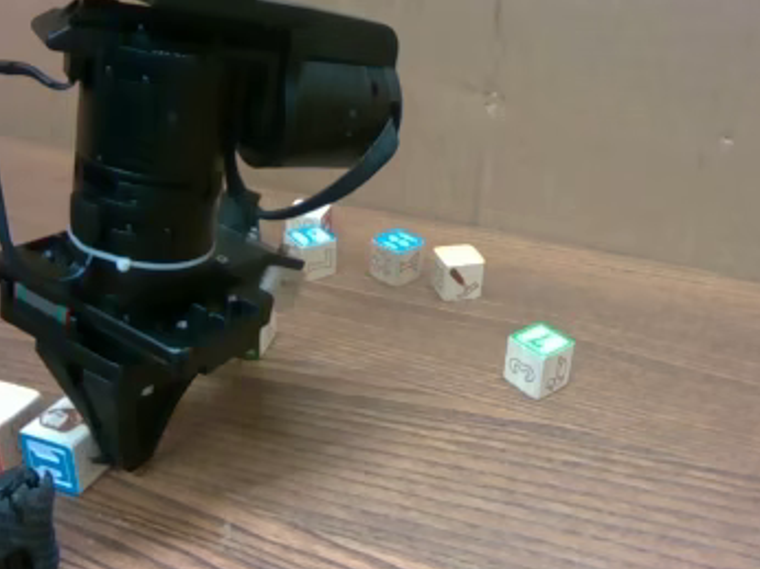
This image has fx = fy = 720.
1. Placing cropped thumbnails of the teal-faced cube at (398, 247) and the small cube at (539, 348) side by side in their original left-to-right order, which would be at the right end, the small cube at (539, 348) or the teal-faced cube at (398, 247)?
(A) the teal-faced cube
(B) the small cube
(B) the small cube
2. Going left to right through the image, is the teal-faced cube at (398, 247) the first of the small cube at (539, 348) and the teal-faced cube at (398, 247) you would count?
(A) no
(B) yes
(B) yes
